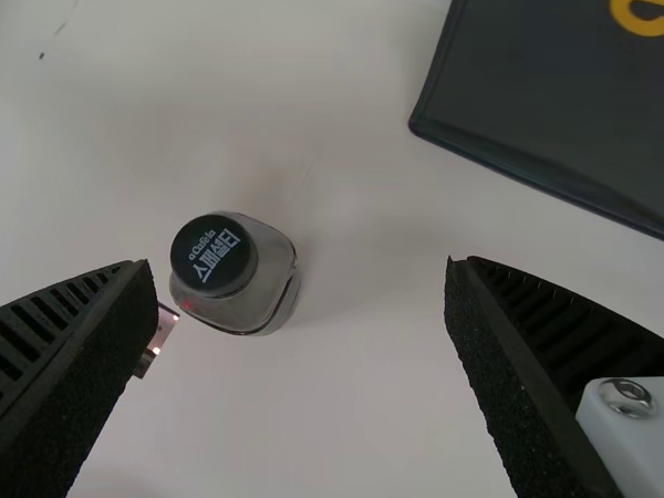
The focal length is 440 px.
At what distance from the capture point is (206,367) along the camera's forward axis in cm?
35.2

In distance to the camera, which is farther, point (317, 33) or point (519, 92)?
point (317, 33)

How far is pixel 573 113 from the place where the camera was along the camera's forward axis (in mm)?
282

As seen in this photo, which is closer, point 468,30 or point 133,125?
point 468,30

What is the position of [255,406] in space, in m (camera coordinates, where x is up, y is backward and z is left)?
(-0.125, -0.345, 0.061)

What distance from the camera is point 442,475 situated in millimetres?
333

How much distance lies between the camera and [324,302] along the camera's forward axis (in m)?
0.365

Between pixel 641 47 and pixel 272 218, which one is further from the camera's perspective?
pixel 272 218

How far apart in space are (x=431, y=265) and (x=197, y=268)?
223 millimetres

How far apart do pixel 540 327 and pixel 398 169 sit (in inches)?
12.64

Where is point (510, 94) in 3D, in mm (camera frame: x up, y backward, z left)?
(107, -297, -123)

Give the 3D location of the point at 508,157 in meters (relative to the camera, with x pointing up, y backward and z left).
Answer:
(0.079, -0.371, -0.152)

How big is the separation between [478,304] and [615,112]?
242 millimetres

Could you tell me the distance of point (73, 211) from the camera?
0.383 meters

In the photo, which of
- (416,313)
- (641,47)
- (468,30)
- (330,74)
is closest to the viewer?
(641,47)

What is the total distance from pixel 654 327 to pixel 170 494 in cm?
41.3

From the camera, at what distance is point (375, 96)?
41.3 cm

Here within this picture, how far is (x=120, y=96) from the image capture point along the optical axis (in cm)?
41.2

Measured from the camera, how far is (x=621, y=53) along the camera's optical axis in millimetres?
225

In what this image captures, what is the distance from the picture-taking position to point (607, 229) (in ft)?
1.256

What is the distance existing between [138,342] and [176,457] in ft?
0.909

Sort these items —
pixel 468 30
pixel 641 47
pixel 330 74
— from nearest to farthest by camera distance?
pixel 641 47 < pixel 468 30 < pixel 330 74

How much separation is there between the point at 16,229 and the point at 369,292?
0.315m
